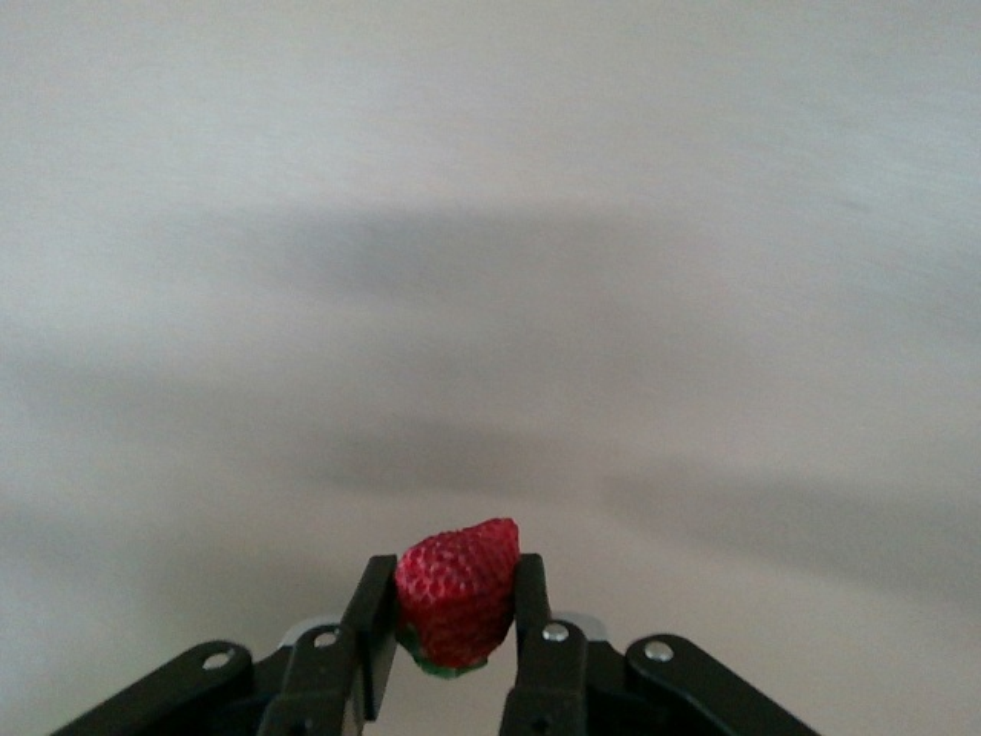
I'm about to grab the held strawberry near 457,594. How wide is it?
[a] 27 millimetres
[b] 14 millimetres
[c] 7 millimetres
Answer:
a
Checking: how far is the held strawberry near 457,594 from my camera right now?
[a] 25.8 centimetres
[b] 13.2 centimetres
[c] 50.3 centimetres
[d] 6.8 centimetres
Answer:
b
